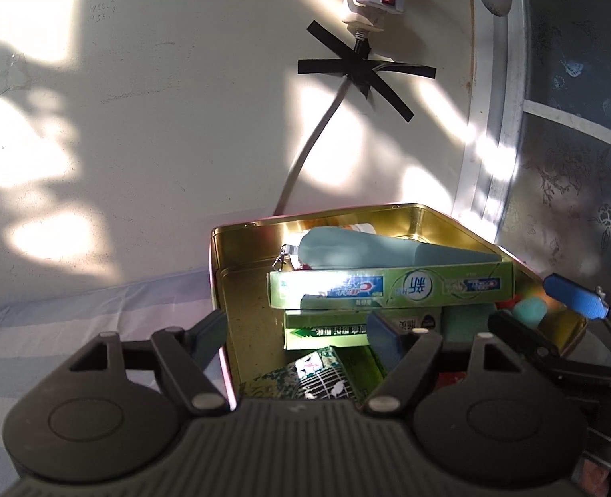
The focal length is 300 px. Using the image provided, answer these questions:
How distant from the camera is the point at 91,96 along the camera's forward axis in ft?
0.760

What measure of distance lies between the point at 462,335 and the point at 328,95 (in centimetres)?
31.5

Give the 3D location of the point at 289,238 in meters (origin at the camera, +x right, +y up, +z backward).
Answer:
(-0.021, 0.012, -0.384)

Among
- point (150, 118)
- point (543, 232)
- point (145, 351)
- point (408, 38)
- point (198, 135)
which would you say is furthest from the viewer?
point (543, 232)

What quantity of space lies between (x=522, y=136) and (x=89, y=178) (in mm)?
673

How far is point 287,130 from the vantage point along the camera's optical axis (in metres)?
0.351

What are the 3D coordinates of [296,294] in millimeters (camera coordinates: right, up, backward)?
(-7, -37, -237)

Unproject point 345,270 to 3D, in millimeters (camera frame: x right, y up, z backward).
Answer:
(31, -17, -233)

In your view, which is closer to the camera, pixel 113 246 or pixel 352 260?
pixel 352 260

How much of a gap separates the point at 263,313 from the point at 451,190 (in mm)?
434

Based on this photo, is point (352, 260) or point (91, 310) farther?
point (91, 310)

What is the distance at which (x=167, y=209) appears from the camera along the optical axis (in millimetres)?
337

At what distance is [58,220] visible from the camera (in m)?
0.275

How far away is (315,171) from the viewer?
395mm

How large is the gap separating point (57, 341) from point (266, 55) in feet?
1.347

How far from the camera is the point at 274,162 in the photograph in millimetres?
365

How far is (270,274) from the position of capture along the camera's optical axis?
0.799 feet

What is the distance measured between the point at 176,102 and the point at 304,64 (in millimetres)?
158

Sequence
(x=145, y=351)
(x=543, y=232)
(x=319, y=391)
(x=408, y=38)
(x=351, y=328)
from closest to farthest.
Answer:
(x=145, y=351) → (x=319, y=391) → (x=351, y=328) → (x=408, y=38) → (x=543, y=232)

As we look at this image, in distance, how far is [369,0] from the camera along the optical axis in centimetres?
23.8

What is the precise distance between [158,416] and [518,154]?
1.989 ft

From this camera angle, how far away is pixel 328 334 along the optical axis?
0.211 metres

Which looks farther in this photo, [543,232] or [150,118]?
[543,232]
